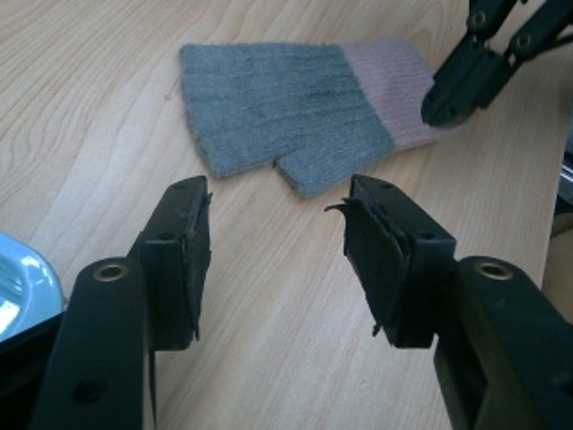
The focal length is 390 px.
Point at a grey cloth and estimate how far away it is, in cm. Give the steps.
Pixel: (280, 108)
Edges: (188, 121), (376, 116)
Span in the image = sqrt((376 - 188)**2 + (121 - 116)**2) = 188 px
True span ~ 11.5 cm
Distance from the camera = focal length * true span / span in the image = 390 * 11.5 / 188 = 23.9 cm
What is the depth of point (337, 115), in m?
0.23
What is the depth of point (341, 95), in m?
0.24
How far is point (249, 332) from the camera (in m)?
0.17
